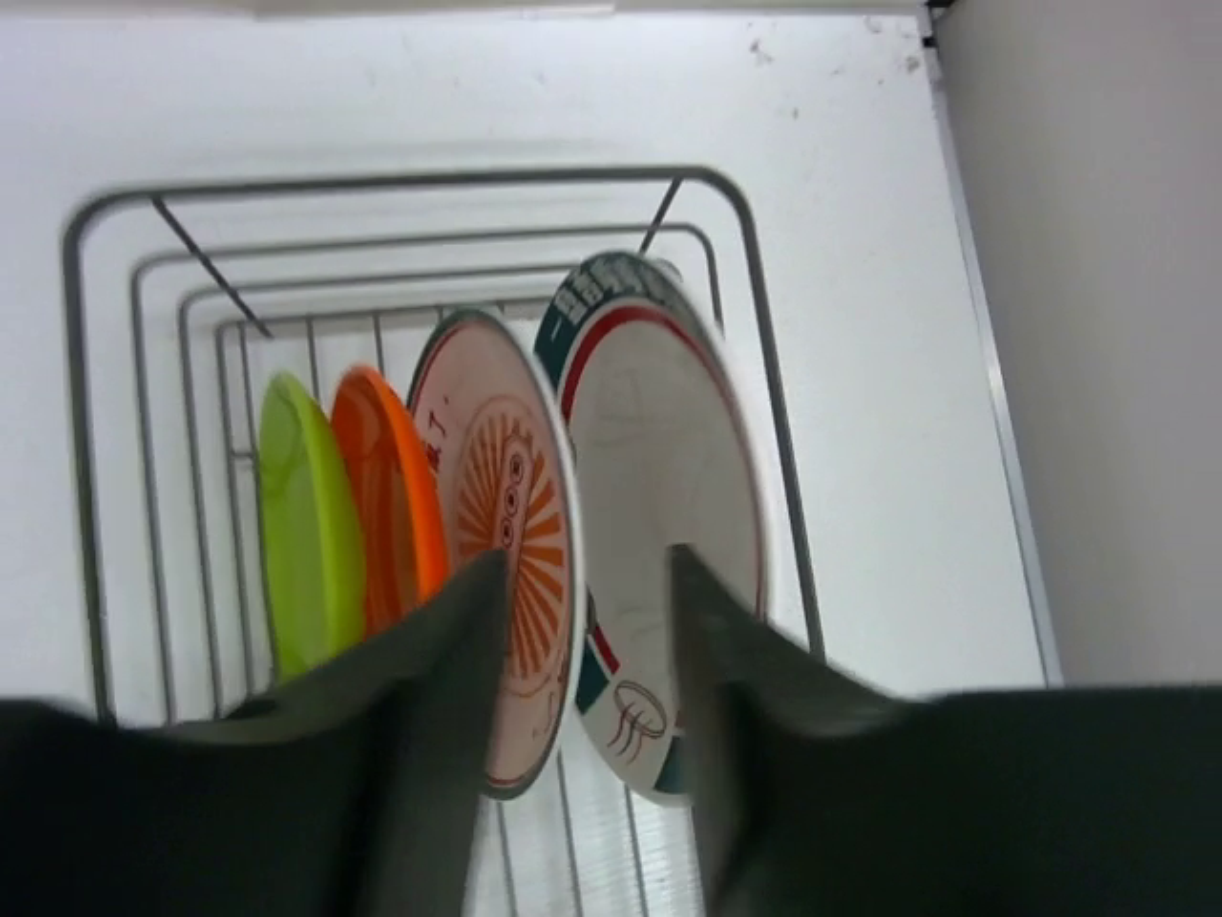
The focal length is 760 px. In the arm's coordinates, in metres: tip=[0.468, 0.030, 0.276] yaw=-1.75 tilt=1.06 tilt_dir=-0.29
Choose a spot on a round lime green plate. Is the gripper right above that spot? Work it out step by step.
Round lime green plate: pixel (306, 526)
Where the gripper would land: (560, 570)
Gap right in the picture ~ -0.075 m
Gap up in the picture ~ 0.017 m
Picture right, in the arm's axes = (cos(yaw), sin(yaw)) = (cos(-1.75), sin(-1.75)) = (-0.178, -0.984)
Picture up, in the arm's axes = (-sin(yaw), cos(yaw)) = (0.984, -0.178)
Move = gap right * picture right + gap up * picture up = -0.075 * (-0.178, -0.984) + 0.017 * (0.984, -0.178) = (0.030, 0.071) m
Goal = tip + move = (0.468, 0.030) + (0.030, 0.071) = (0.498, 0.101) m
Length of the move = sqrt(0.030**2 + 0.071**2) = 0.077 m
Lined up (within 0.02 m)? 0.077 >= 0.02, so no
